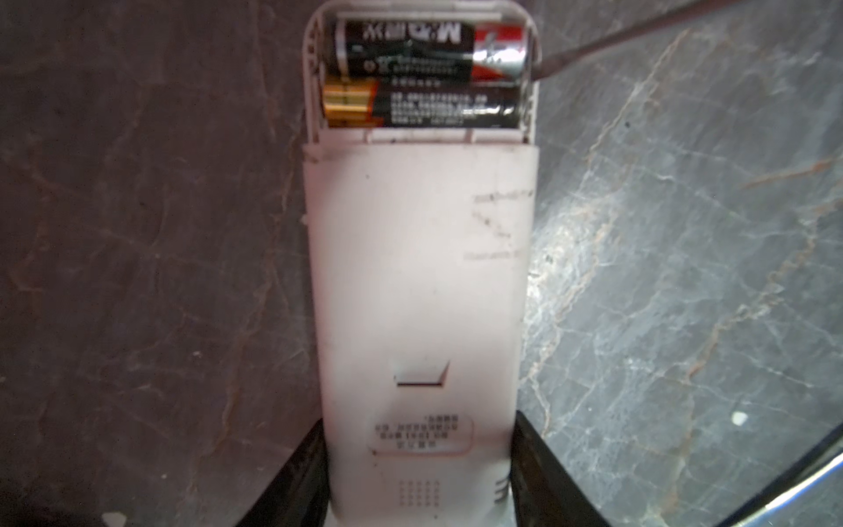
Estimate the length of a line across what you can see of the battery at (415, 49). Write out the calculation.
Actual span: about 4.3 cm
Opposite edges: (333, 46), (528, 54)
Span in pixels = sqrt((528 - 333)^2 + (54 - 46)^2) = 195 px
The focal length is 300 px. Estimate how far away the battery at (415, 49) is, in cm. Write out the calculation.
Depth = focal length * actual span / span in pixels = 300 * 4.3 / 195 = 6.6 cm
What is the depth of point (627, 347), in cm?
9.1
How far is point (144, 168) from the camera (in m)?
0.081
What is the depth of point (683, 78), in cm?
7.6
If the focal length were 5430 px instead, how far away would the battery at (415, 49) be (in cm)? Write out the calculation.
Depth = focal length * actual span / span in pixels = 5430 * 4.3 / 195 = 119.7 cm
